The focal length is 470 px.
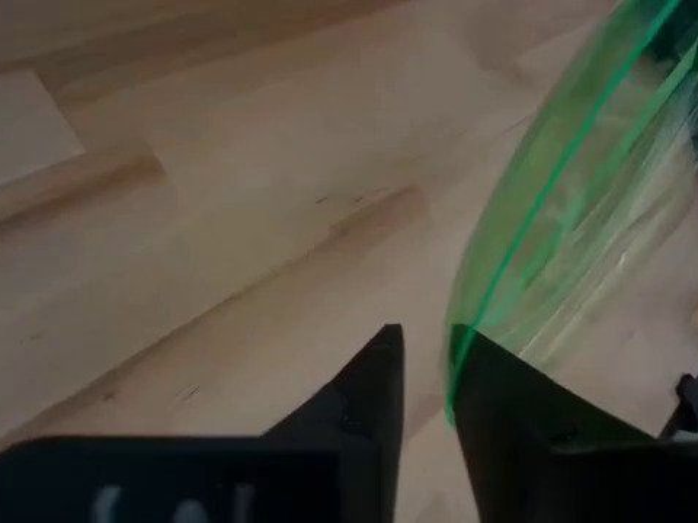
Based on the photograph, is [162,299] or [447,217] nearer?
[162,299]

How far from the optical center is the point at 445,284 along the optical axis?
32.5 cm

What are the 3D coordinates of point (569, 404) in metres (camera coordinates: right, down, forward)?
(0.032, 0.021, 0.065)

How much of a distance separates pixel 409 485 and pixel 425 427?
38 mm

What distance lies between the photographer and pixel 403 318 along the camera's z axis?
0.31m

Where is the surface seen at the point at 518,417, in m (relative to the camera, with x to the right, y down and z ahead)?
(0.023, 0.021, 0.062)

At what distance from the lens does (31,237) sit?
8.59 inches

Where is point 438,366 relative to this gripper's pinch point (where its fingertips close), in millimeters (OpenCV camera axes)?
(42, 52, 211)

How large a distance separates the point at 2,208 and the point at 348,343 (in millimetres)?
181

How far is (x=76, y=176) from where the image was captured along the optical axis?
0.23 metres

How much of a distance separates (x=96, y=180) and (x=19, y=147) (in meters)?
0.03

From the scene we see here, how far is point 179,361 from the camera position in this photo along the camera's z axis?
0.798 ft

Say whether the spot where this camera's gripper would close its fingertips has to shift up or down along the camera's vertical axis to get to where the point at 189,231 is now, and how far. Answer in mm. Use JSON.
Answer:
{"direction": "up", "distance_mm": 35}

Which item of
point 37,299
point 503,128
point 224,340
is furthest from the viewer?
point 503,128

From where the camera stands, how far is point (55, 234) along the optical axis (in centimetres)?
22.2

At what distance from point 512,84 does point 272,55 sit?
0.651ft

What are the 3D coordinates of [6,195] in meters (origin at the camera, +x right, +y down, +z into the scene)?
(-0.147, -0.029, 0.215)

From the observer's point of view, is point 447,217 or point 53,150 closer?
point 53,150

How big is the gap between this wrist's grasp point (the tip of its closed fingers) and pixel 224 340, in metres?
0.17

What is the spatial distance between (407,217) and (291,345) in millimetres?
113

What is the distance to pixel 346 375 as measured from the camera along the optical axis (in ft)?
0.26

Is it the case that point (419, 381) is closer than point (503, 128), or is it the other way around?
point (419, 381)

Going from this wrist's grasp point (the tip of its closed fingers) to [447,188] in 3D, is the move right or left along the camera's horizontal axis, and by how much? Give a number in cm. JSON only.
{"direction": "right", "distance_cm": 5.0}

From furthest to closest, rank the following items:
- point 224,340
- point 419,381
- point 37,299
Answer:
point 419,381 → point 224,340 → point 37,299

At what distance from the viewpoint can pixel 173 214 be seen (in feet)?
0.81

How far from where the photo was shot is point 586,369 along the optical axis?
39.4cm

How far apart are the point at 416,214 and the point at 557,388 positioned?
0.25 meters
